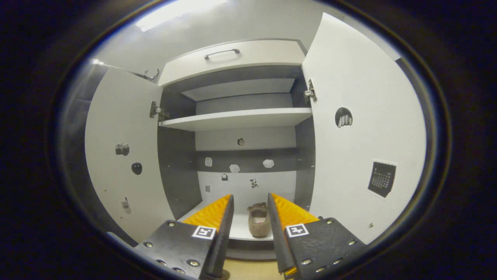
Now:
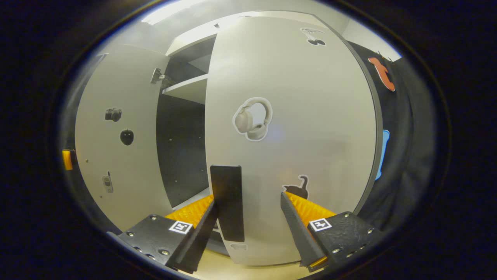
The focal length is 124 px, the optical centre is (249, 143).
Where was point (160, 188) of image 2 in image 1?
[166, 207]
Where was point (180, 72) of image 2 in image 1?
[173, 103]
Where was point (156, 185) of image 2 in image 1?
[163, 205]
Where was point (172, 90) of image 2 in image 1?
[171, 124]
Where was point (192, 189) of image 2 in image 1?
[189, 205]
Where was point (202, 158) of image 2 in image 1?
[194, 178]
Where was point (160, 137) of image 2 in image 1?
[162, 164]
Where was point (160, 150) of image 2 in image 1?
[162, 176]
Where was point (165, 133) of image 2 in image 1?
[165, 160]
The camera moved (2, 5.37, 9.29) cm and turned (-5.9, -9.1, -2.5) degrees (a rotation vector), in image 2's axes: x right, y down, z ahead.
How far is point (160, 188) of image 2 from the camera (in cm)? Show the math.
Same point in image 1: (166, 207)
Lens distortion: too large to triangulate
Depth ~ 27.7 cm
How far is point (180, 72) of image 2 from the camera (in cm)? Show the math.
Same point in image 1: (173, 103)
Lens distortion: too large to triangulate
Depth ~ 32.4 cm
